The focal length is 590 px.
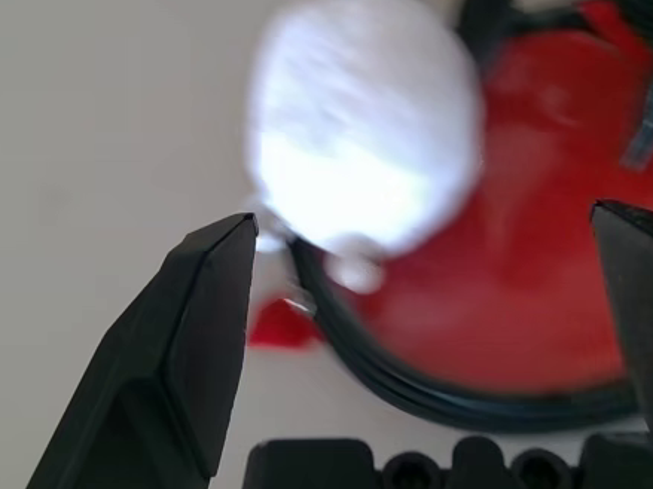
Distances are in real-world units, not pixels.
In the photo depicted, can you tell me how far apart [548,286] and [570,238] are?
0.02 metres

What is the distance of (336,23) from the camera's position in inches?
7.06

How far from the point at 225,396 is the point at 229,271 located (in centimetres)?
2.1

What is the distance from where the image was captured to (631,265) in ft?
0.32

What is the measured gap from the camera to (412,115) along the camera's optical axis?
0.17 m

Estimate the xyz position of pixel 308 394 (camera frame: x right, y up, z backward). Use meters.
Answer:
(-0.006, -0.053, -0.214)

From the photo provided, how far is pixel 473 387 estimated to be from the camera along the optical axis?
190mm

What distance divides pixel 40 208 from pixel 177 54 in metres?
0.11

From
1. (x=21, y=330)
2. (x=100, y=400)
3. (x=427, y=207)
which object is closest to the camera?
(x=100, y=400)

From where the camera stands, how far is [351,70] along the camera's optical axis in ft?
0.57

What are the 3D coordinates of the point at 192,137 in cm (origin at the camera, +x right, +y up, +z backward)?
(-6.6, 5.3, -29.6)

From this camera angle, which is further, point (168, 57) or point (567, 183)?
point (168, 57)

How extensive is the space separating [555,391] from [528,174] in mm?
82

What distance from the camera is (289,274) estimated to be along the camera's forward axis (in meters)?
0.23

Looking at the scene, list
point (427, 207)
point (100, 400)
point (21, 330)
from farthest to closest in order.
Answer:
point (21, 330), point (427, 207), point (100, 400)

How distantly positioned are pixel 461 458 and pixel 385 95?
123 mm

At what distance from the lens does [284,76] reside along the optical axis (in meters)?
0.18

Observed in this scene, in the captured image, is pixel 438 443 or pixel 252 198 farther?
pixel 252 198

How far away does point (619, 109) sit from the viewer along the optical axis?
0.22 meters

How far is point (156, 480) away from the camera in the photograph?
0.269 feet

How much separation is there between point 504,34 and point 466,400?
5.79 inches

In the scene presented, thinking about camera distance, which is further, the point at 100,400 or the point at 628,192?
the point at 628,192

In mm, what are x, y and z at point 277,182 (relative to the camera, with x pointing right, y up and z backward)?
(-15, 20, -185)
